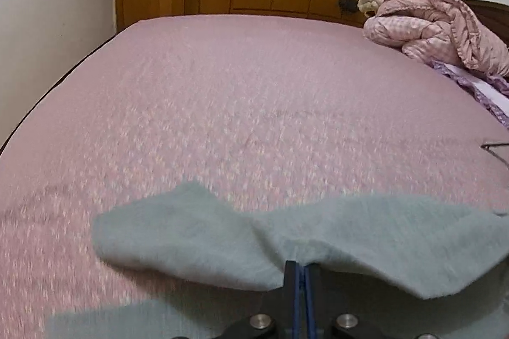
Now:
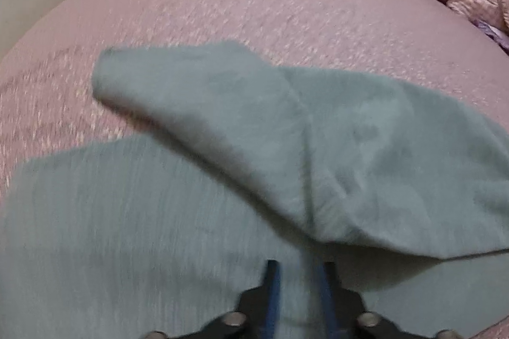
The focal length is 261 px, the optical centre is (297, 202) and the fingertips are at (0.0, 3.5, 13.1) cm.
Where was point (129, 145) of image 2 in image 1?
[139, 308]
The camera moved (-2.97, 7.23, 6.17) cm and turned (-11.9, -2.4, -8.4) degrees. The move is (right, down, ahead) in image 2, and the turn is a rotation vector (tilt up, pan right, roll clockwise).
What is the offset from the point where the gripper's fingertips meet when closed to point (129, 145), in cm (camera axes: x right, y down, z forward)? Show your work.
Same point in image 1: (139, 308)
Lens distortion: too large to triangulate
Estimated depth ≈ 14.8 cm
Right of the camera ≈ -11.4 cm
Down from the camera ≈ -3.9 cm
From the fingertips = (right, down, depth) − fingertips = (-11.4, -3.9, 14.8) − (0.0, 3.5, 13.1) = (-11.4, -7.4, 1.7) cm
If I closed now, would that point be between the fingertips? no
